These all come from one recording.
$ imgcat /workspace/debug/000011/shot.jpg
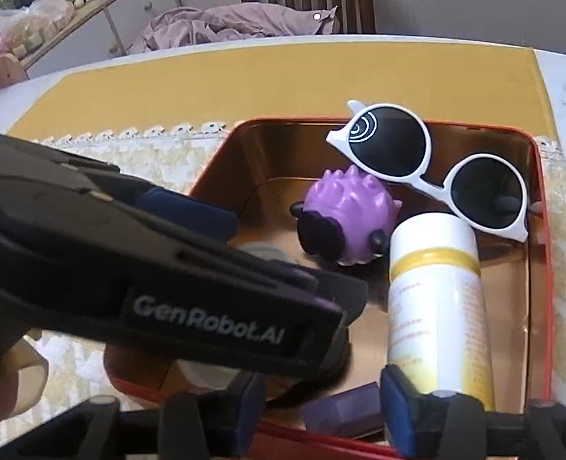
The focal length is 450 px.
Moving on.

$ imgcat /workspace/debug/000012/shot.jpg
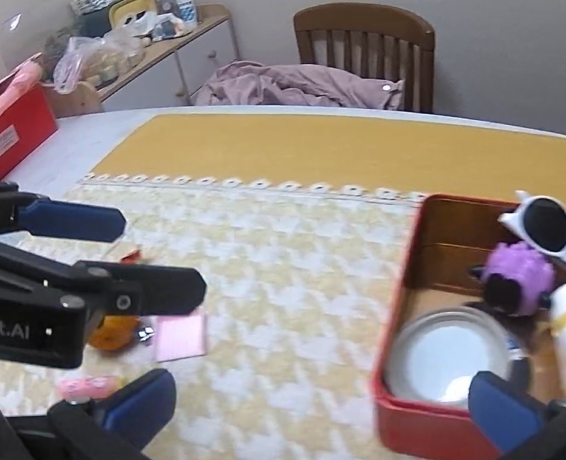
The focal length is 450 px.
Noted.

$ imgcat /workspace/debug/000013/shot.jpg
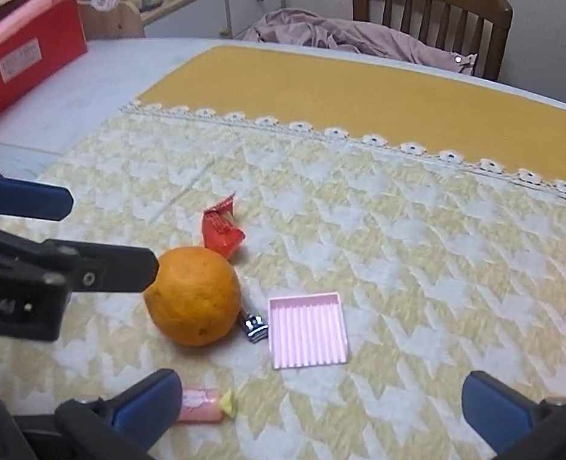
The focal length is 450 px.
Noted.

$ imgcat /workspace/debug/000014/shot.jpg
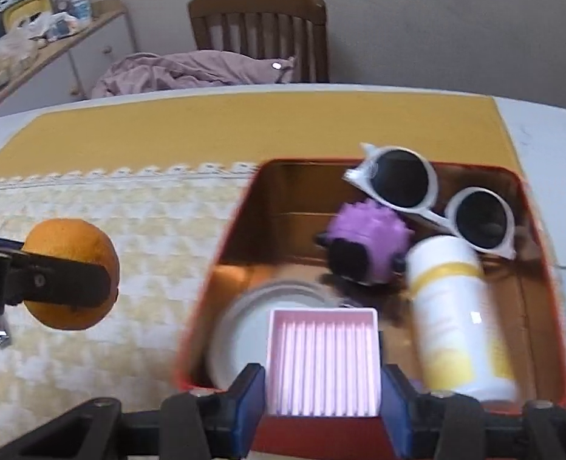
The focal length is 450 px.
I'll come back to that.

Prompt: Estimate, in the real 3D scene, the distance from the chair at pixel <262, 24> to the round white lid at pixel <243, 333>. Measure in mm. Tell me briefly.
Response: They're about 1063 millimeters apart.

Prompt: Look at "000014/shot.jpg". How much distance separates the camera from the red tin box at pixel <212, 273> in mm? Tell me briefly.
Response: Its depth is about 245 millimeters.

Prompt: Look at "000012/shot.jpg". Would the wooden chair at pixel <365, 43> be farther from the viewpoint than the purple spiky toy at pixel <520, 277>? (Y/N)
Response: Y

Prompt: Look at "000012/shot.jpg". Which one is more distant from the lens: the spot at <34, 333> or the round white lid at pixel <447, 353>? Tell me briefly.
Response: That's the round white lid at pixel <447, 353>.

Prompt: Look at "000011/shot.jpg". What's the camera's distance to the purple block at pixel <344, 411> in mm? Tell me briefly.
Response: Somewhere near 183 millimeters.

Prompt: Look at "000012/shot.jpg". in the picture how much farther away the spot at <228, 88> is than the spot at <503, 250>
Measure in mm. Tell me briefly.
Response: Around 774 millimeters deeper.

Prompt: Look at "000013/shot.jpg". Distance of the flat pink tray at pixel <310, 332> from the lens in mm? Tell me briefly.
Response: It's roughly 254 millimeters from the lens.

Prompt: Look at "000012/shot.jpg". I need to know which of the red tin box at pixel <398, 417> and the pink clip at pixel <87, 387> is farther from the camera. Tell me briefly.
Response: The pink clip is further.

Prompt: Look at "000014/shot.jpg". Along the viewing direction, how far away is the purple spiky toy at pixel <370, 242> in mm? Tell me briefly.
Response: 264 millimeters, roughly.

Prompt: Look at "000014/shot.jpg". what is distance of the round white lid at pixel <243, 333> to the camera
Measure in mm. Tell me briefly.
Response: Roughly 244 millimeters.

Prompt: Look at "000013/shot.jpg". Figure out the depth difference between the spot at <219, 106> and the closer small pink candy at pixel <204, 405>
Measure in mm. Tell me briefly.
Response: Close to 256 millimeters.

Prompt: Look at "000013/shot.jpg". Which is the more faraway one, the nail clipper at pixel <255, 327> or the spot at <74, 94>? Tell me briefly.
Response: The spot at <74, 94> lies farther out.

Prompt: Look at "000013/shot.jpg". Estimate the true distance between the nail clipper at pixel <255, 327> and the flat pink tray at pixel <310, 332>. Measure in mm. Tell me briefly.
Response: I'd say 31 millimeters.

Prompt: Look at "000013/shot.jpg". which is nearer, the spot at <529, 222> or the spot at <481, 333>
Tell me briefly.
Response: Going with the spot at <481, 333>.

